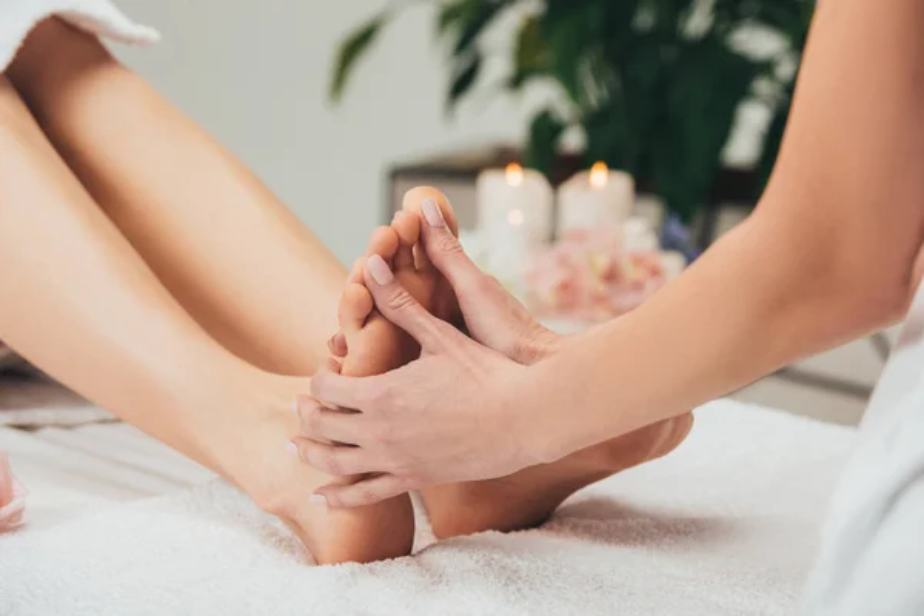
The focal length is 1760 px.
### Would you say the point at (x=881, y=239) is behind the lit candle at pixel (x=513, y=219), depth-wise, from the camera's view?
nope

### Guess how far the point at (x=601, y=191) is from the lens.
1661 mm

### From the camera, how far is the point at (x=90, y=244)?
1012 mm

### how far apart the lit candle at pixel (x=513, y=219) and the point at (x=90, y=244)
692 mm

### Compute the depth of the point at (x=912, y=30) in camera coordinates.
833 mm

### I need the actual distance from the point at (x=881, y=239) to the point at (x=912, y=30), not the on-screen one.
101 mm

